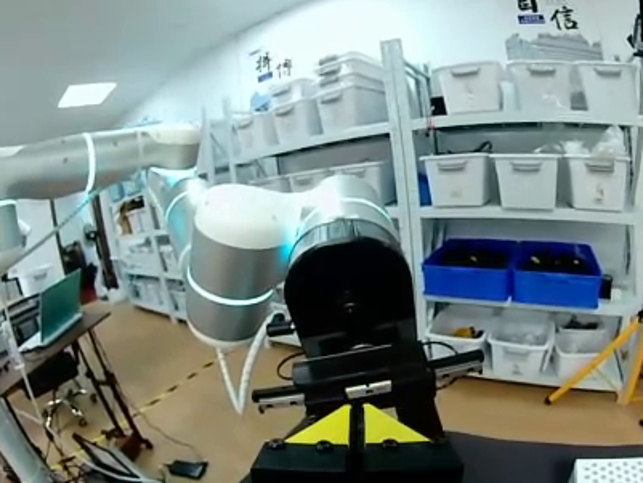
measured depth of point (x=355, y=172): 67.5 inches
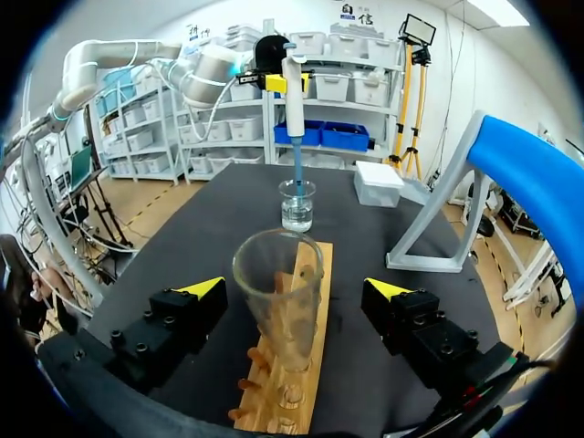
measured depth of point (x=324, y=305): 6.1 inches
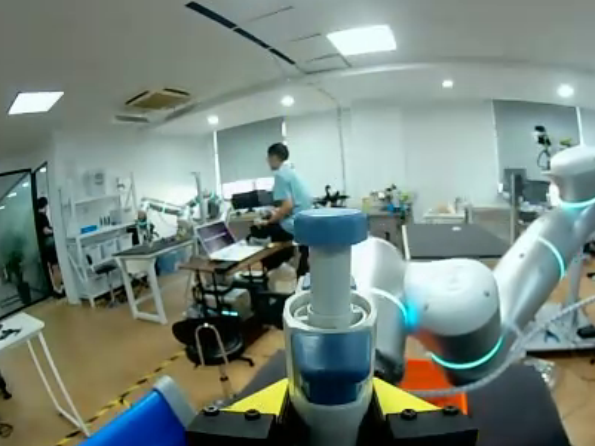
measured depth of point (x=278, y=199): 107.3 inches
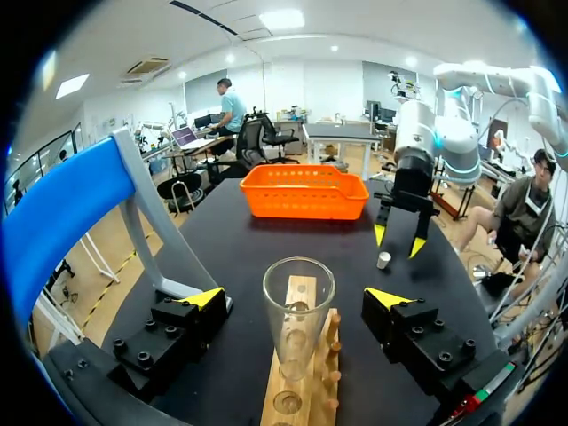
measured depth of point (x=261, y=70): 152.3 inches
